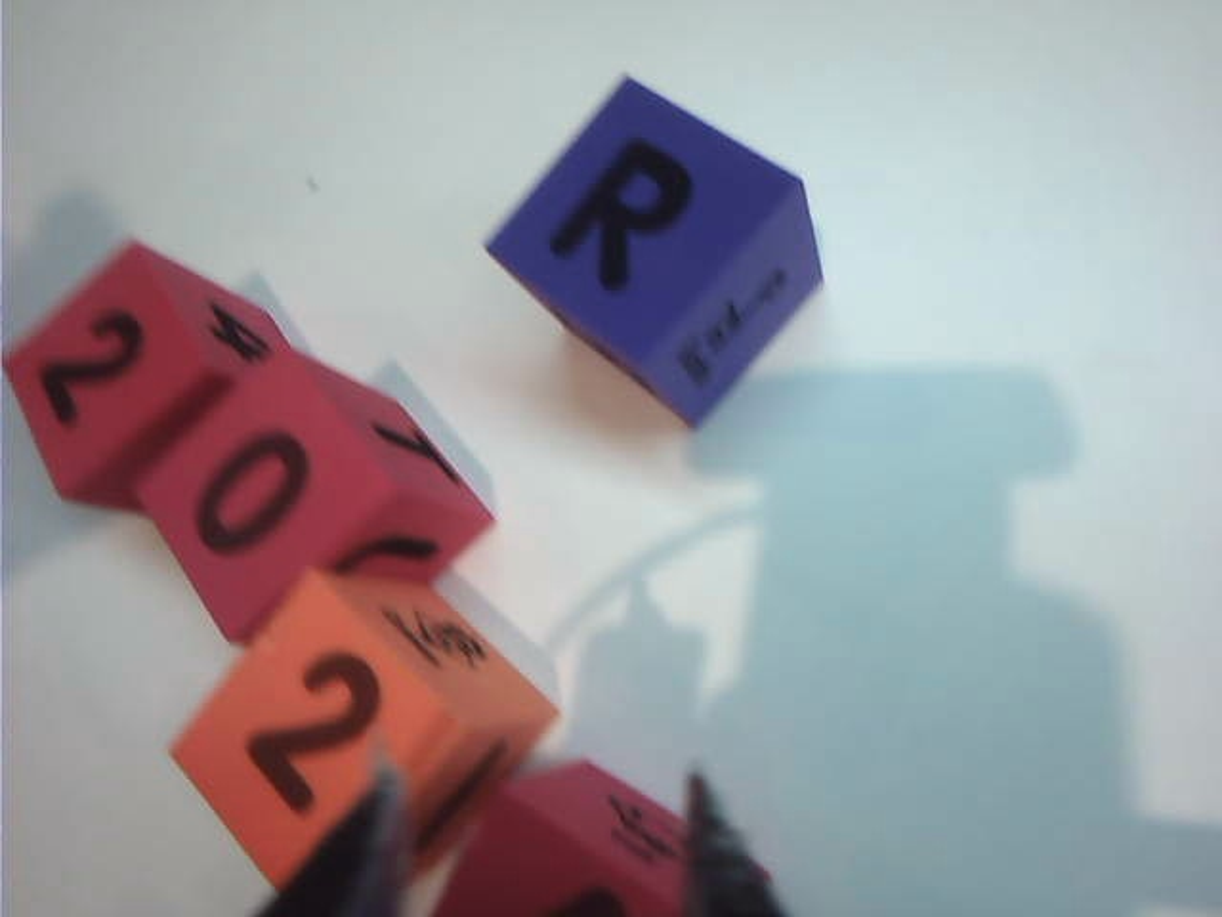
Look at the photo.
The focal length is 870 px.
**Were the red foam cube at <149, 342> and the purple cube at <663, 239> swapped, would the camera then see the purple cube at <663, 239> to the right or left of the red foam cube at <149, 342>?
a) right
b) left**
b

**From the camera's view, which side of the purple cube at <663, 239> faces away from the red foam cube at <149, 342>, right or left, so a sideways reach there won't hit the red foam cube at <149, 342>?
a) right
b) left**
a

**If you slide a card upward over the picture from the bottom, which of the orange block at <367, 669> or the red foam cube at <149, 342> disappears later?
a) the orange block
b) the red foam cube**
b

